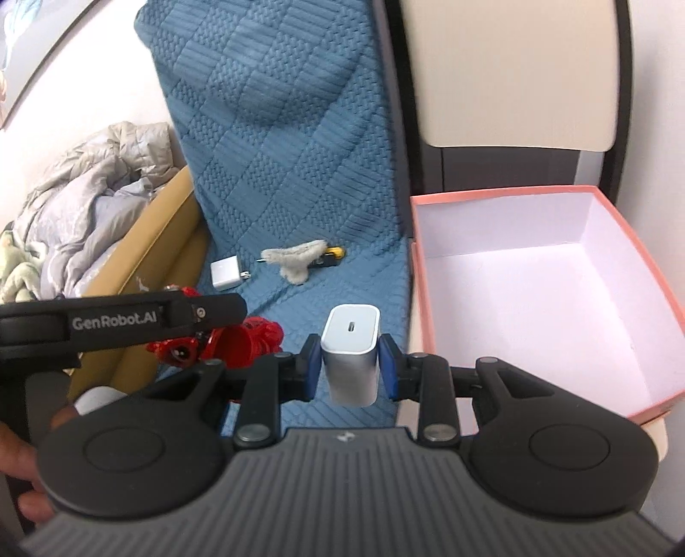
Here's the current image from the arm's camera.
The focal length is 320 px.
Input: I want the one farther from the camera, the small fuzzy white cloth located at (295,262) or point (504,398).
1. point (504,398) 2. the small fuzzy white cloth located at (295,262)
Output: 2.
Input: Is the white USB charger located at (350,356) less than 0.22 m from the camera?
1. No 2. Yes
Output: 2.
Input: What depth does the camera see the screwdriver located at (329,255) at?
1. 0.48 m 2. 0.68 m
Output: 1.
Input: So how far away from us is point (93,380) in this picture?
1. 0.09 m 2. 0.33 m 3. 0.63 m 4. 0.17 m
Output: 2.
